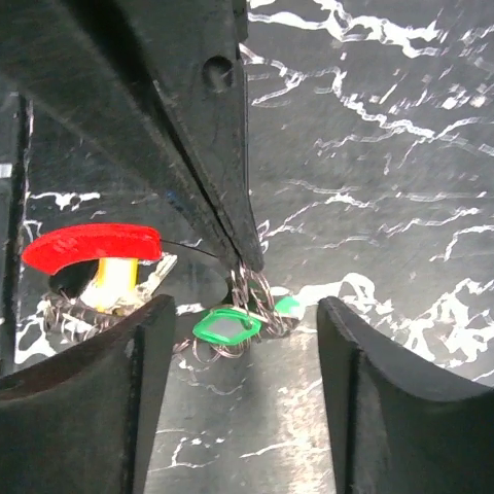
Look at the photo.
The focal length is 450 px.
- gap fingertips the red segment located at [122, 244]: 5.4 centimeters
